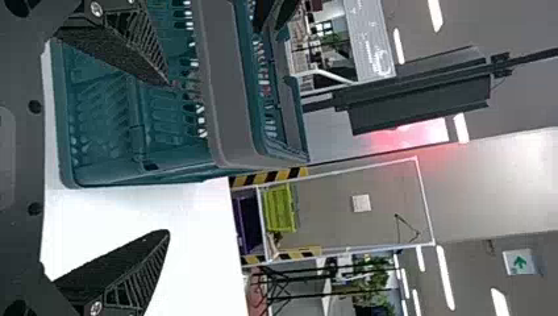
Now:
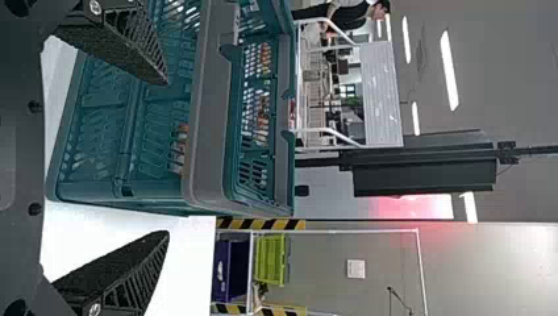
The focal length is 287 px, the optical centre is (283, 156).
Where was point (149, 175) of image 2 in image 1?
[168, 144]
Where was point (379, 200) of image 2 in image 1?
[376, 135]
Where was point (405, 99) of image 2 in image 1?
[387, 26]
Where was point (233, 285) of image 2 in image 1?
[249, 238]
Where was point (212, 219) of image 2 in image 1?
[225, 180]
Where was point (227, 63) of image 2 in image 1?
[229, 7]
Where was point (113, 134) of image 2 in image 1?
[118, 108]
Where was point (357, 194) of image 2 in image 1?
[356, 132]
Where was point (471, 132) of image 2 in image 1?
[463, 50]
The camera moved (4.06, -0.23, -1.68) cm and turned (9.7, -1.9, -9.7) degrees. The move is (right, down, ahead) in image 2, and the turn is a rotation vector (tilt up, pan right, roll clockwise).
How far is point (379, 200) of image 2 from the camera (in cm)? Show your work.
Same point in image 1: (376, 135)
Lens distortion: small
With the camera's turn undone = (376, 135) rotated by (-9.7, 1.9, 9.7) degrees = (385, 201)
Disparity in x = 385 - 379 = 6 px, too small to triangulate
Depth by eye ≈ 218.3 cm
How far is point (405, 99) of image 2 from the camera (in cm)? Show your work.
Same point in image 1: (387, 26)
Lens distortion: small
With the camera's turn undone = (387, 26) rotated by (-9.7, 1.9, 9.7) degrees = (408, 98)
Disparity in x = 408 - 405 = 3 px, too small to triangulate
Depth by eye ≈ 543.1 cm
